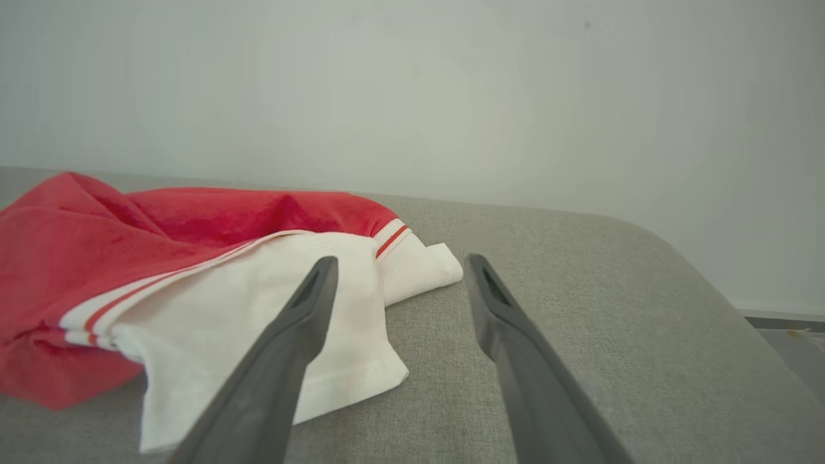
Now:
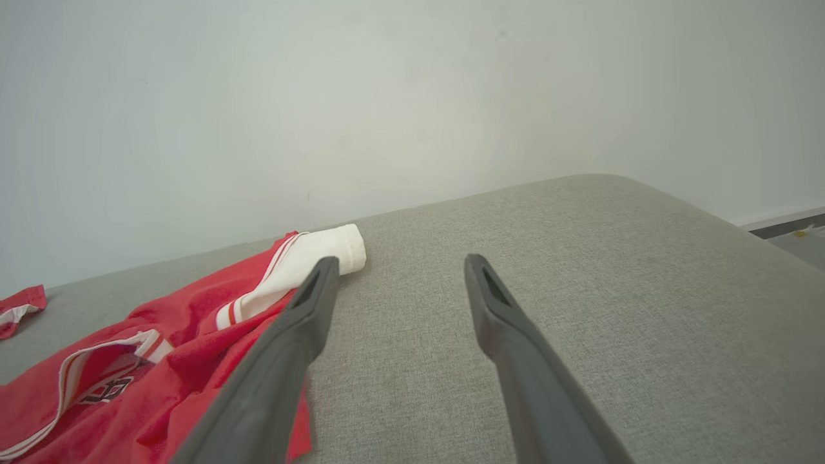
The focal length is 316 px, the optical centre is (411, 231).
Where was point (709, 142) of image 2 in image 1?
[754, 220]
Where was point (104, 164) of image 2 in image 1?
[76, 36]
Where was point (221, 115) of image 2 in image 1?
[224, 17]
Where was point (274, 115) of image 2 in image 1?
[288, 36]
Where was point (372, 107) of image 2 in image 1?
[407, 64]
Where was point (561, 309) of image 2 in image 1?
hidden
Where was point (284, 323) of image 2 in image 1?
on the gripper
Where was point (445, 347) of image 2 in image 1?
[405, 439]
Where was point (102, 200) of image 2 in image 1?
[68, 78]
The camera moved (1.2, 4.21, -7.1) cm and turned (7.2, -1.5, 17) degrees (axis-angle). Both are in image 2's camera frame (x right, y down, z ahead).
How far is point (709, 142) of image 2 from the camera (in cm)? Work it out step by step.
In image 1: (754, 220)
Lens distortion: too large to triangulate
Depth by eye ≈ 58.6 cm
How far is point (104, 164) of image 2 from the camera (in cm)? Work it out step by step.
In image 1: (76, 36)
Lens distortion: too large to triangulate
Depth by eye ≈ 52.1 cm
